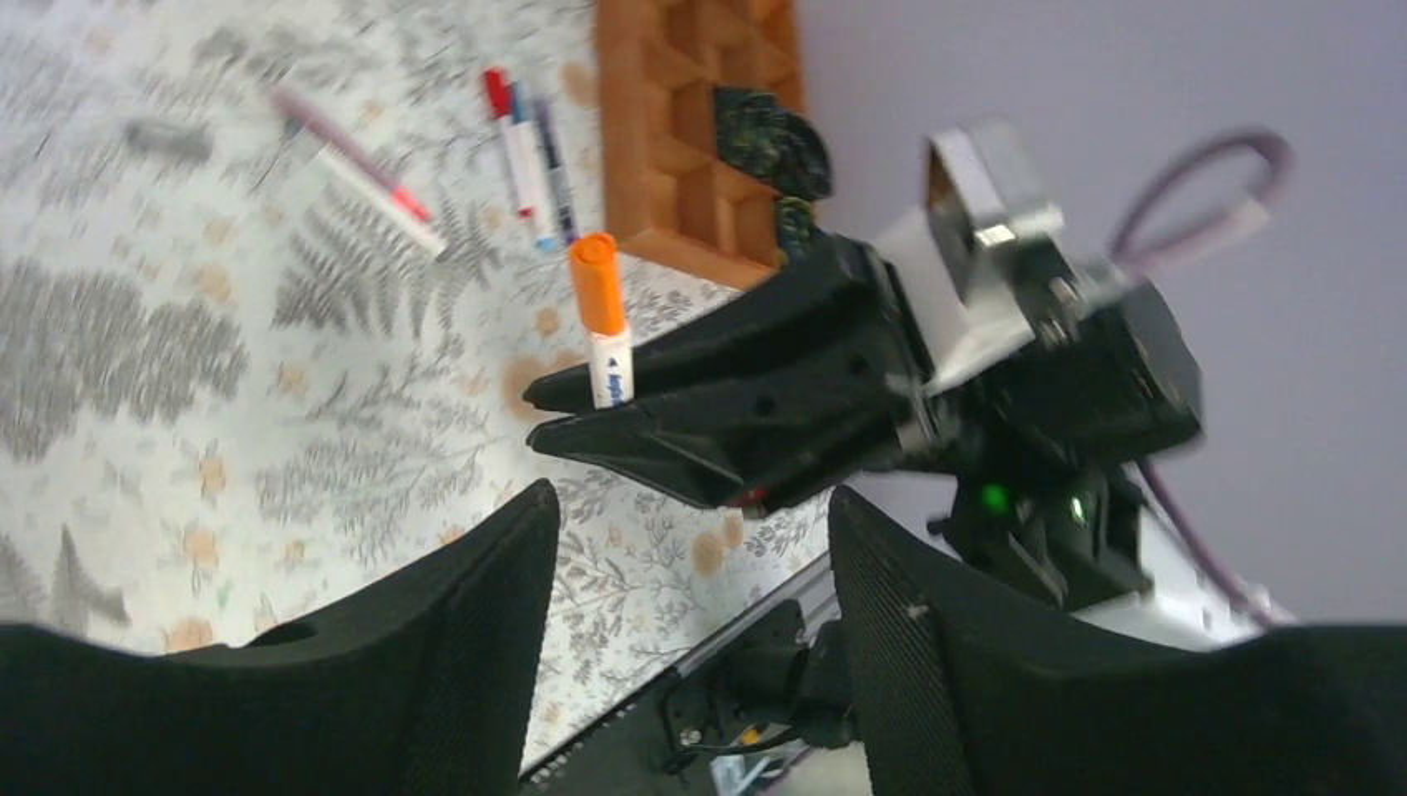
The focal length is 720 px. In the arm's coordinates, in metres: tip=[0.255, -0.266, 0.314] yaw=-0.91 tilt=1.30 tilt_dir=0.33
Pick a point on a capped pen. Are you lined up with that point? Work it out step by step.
Capped pen: pixel (606, 332)
Going straight down, the gripper lands at: (213, 554)
Gap right in the image ~ 0.012 m
Gap up in the image ~ 0.051 m
Image right, in the arm's axes = (cos(yaw), sin(yaw)) = (cos(-0.91), sin(-0.91)) = (0.614, -0.790)
Image up, in the arm's axes = (-sin(yaw), cos(yaw)) = (0.790, 0.614)
Move = gap right * image right + gap up * image up = 0.012 * (0.614, -0.790) + 0.051 * (0.790, 0.614) = (0.048, 0.022) m
Goal = tip + move = (0.255, -0.266) + (0.048, 0.022) = (0.303, -0.244) m
Length of the move = sqrt(0.048**2 + 0.022**2) = 0.053 m
Lined up (within 0.02 m)? 0.053 >= 0.02, so no
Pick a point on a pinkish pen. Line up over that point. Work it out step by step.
Pinkish pen: pixel (340, 140)
Going straight down, the gripper lands at: (213, 554)
Gap right in the image ~ 0.021 m
Gap up in the image ~ 0.236 m
Image right, in the arm's axes = (cos(yaw), sin(yaw)) = (cos(-0.91), sin(-0.91)) = (0.614, -0.790)
Image up, in the arm's axes = (-sin(yaw), cos(yaw)) = (0.790, 0.614)
Move = gap right * image right + gap up * image up = 0.021 * (0.614, -0.790) + 0.236 * (0.790, 0.614) = (0.199, 0.128) m
Goal = tip + move = (0.255, -0.266) + (0.199, 0.128) = (0.454, -0.138) m
Length of the move = sqrt(0.199**2 + 0.128**2) = 0.237 m
Lined up before moving (within 0.02 m)? 0.237 >= 0.02, so no
